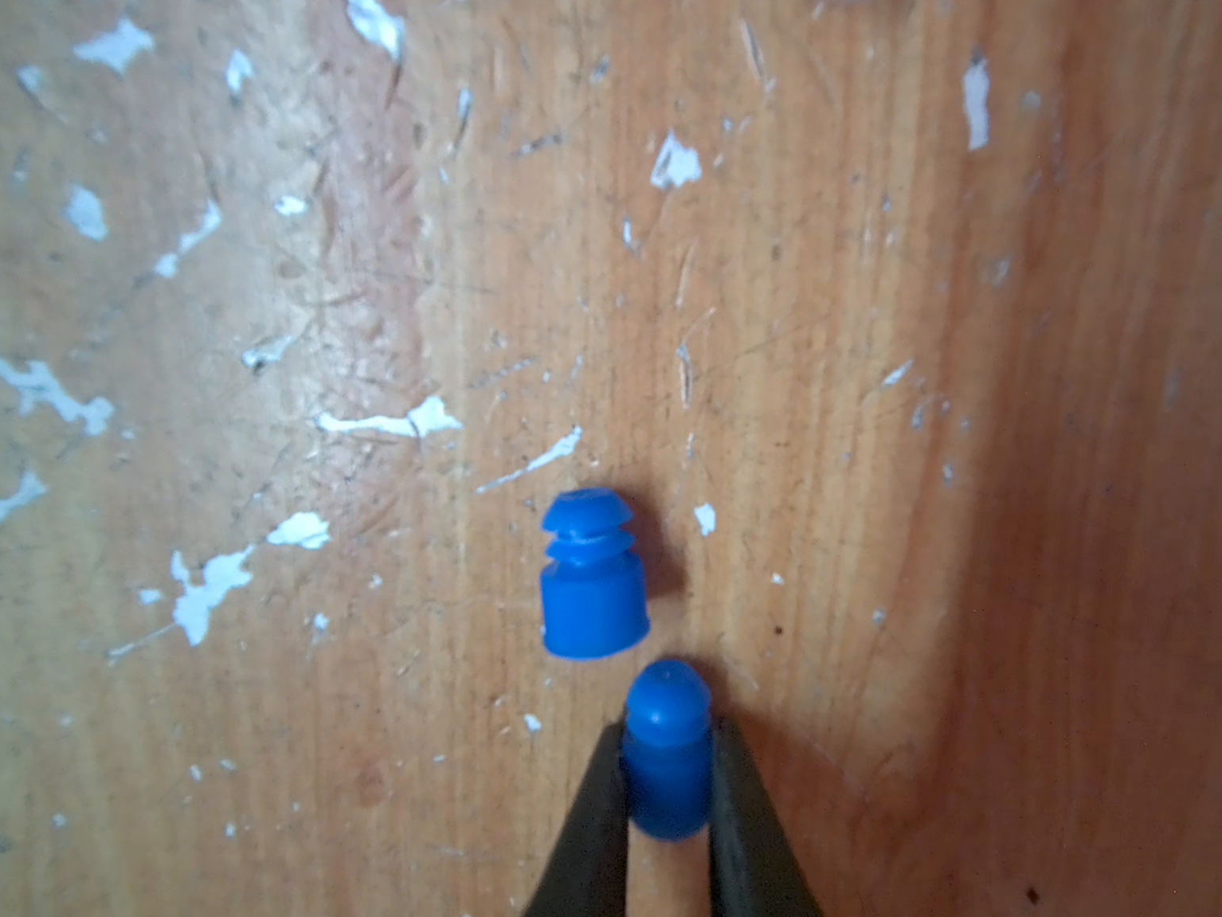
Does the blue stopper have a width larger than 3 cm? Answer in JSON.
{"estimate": false}
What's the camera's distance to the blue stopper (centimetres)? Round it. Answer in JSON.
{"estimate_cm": 8}
